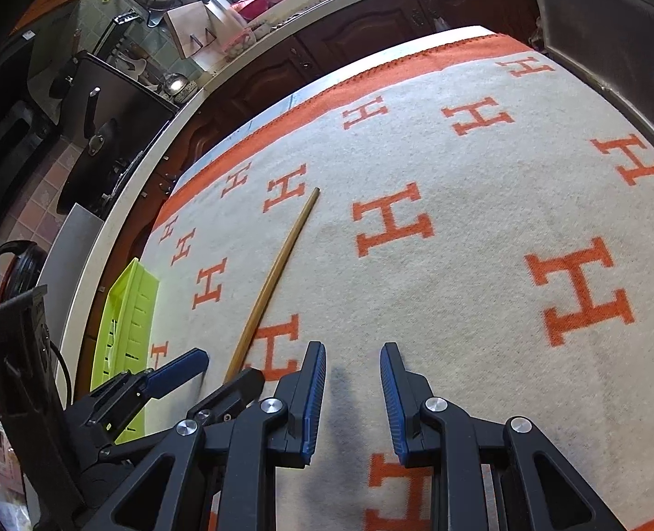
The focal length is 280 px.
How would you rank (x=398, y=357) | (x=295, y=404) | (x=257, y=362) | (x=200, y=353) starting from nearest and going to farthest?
(x=295, y=404) → (x=398, y=357) → (x=257, y=362) → (x=200, y=353)

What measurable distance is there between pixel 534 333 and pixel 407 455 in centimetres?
7.7

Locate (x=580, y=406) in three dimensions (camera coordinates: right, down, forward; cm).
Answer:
(9.8, 5.4, 6.6)

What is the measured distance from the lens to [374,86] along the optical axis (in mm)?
271

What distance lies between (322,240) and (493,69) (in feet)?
0.77

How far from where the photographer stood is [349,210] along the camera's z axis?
0.19 metres

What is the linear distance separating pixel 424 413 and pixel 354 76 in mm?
380

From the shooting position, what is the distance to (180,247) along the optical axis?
33.9 cm

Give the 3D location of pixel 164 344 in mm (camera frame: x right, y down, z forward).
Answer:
(-172, 79, 254)

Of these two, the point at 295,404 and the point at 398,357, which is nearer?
the point at 295,404

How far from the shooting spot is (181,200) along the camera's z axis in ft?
1.45

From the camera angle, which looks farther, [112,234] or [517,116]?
[112,234]

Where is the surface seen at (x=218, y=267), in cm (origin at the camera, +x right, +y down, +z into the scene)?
(-10.2, 0.1, 25.2)

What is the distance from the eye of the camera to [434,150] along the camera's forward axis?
0.570 ft

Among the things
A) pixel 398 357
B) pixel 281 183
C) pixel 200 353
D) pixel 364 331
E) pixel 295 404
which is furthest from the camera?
pixel 281 183

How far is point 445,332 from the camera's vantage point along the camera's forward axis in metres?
0.12

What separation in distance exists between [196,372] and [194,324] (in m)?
0.06

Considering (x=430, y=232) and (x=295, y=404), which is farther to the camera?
(x=430, y=232)

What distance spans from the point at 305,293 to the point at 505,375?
0.12 meters

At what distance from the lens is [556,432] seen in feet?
0.22

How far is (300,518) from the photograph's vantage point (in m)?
0.10

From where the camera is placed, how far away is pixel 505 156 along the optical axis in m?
0.14

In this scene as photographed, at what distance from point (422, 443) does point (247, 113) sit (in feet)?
3.38
